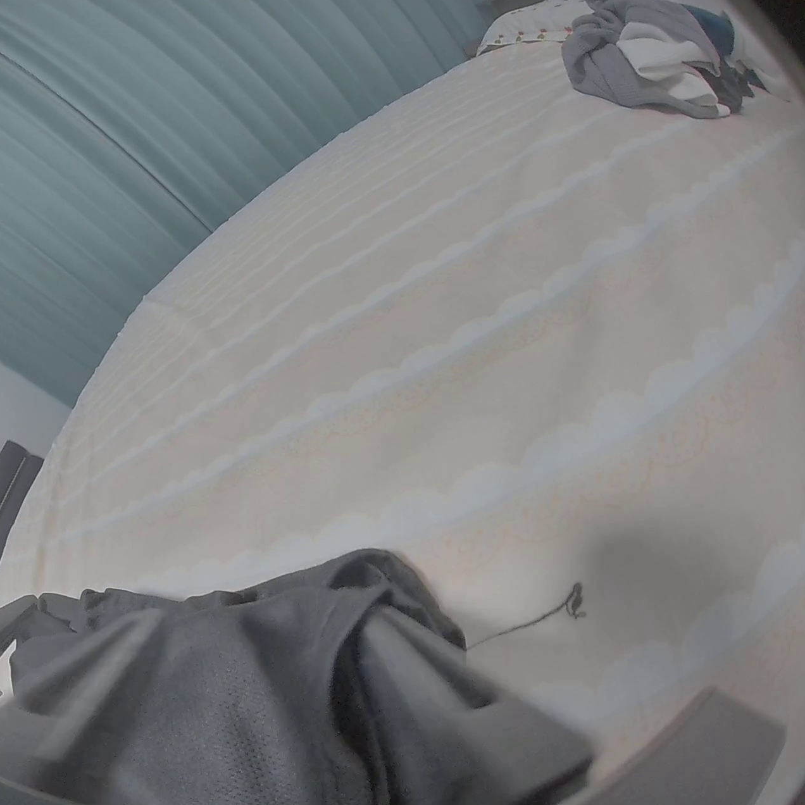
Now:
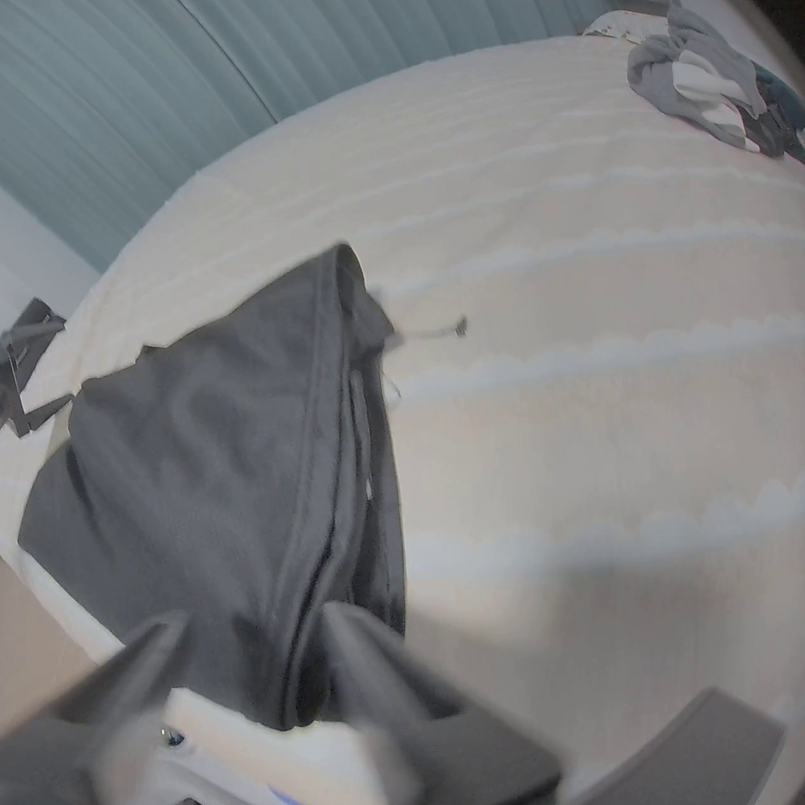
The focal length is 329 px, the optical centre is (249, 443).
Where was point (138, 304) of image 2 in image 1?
[94, 480]
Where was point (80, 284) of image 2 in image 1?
[51, 425]
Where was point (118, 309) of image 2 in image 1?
[76, 483]
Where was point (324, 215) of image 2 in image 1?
[289, 357]
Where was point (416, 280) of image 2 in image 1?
[475, 488]
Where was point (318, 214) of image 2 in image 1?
[282, 355]
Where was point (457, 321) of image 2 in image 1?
[568, 579]
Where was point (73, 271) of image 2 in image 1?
[44, 409]
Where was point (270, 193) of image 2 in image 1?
[217, 324]
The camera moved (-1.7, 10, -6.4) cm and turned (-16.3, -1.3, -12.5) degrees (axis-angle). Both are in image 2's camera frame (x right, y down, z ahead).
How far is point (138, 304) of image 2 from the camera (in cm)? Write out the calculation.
Match in image 1: (94, 480)
Lens distortion: too large to triangulate
Depth ≈ 45.9 cm
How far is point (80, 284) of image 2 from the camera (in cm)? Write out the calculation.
Match in image 1: (51, 425)
Lens distortion: too large to triangulate
Depth ≈ 205.4 cm
